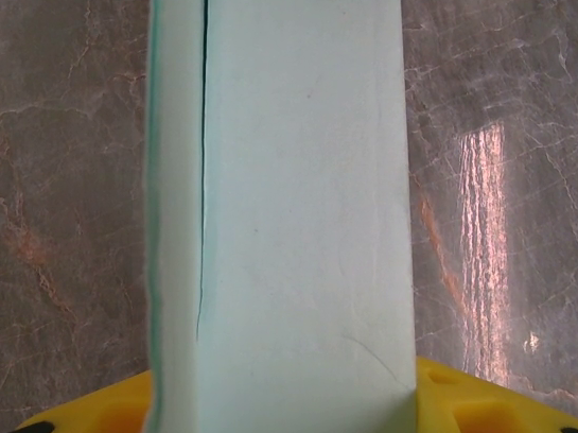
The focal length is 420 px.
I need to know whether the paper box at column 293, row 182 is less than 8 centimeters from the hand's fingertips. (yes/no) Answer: yes
